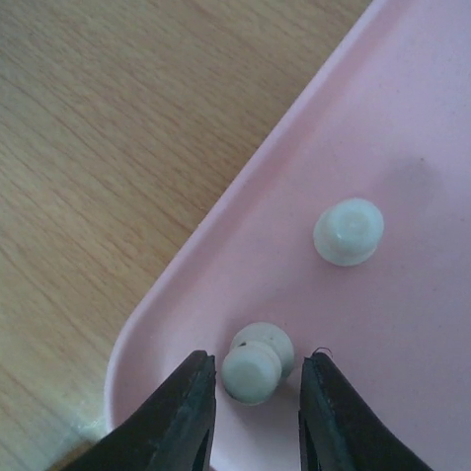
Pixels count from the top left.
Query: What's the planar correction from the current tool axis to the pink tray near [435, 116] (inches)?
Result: right 1.7 inches and up 2.2 inches
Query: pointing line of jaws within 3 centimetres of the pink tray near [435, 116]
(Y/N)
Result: N
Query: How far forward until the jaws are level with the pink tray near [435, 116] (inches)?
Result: 1.2 inches
